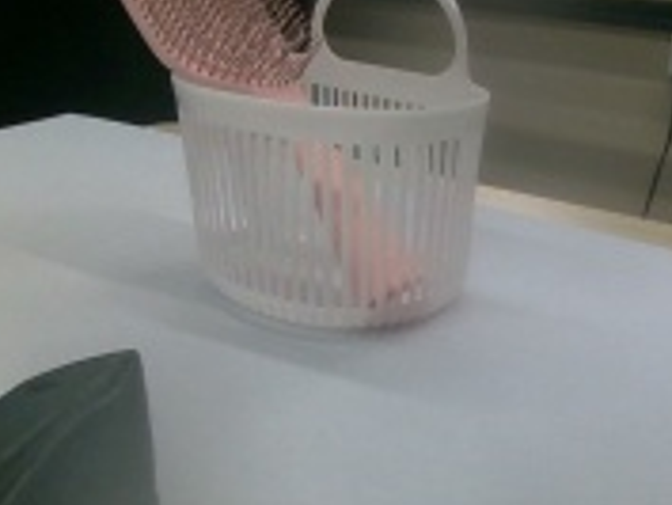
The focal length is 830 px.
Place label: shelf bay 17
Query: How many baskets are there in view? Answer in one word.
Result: One
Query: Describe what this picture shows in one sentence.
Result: A white slatted basket with a pink hairbrush in it stands on a pale tabletop, with a dark grey-green shape in the lower left corner.
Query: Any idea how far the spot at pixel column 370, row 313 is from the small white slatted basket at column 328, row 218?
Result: 0.045 m or so.
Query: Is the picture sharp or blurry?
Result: Somewhat blurry
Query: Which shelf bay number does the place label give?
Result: Bay 17
